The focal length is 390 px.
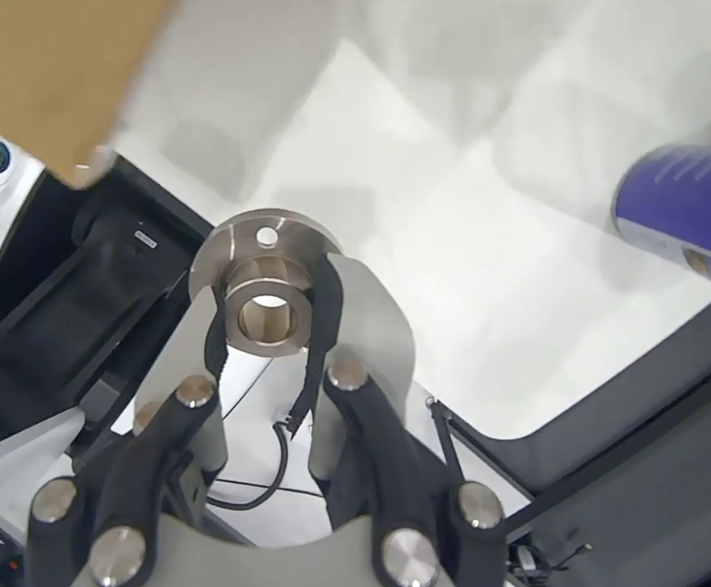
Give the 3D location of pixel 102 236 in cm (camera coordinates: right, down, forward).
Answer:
(-44.3, -10.0, 60.1)

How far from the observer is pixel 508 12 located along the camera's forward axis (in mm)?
229

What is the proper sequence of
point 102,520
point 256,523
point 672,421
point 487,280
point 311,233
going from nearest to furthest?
point 102,520, point 311,233, point 487,280, point 672,421, point 256,523

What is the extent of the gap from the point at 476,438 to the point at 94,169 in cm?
103.1

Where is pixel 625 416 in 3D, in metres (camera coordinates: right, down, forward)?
(0.628, 0.288, 0.992)

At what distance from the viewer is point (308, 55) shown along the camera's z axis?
233 mm

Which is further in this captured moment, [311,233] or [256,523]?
[256,523]

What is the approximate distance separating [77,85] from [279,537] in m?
1.358

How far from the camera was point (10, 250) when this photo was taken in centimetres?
50.2

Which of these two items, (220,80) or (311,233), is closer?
(311,233)

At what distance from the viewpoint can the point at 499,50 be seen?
0.773 ft

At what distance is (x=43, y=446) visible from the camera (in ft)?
1.328

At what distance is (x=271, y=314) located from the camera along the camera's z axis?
0.429 ft

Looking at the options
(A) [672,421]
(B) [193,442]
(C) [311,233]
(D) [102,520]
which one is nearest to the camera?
(D) [102,520]

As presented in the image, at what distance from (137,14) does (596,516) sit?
0.775 meters

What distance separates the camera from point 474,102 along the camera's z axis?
0.245 meters

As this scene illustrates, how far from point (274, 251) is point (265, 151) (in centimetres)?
15.6

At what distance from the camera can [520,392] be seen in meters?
0.318

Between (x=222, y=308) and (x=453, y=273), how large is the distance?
202 millimetres

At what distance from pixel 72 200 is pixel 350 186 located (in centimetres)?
55.2

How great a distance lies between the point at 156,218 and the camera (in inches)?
24.58

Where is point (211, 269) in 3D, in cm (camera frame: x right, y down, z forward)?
(-4.9, -0.8, 12.4)
